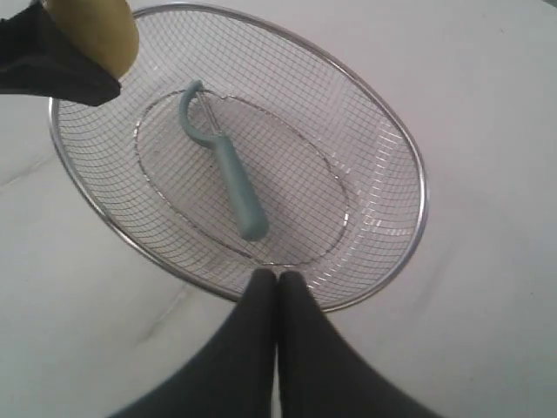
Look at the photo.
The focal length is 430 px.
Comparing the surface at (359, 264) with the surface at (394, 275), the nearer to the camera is the surface at (394, 275).
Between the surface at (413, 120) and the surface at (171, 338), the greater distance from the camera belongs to the surface at (413, 120).
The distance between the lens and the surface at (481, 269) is 35 cm.
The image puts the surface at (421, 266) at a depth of 35 cm.
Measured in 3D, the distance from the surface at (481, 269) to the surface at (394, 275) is 11 cm.
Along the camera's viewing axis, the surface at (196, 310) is 33 cm out.
